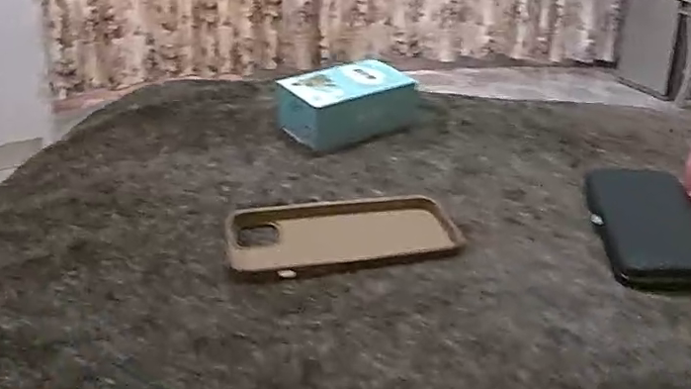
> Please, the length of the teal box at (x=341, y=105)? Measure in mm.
132 millimeters.
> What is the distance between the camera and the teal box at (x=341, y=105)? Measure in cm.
52 centimeters.
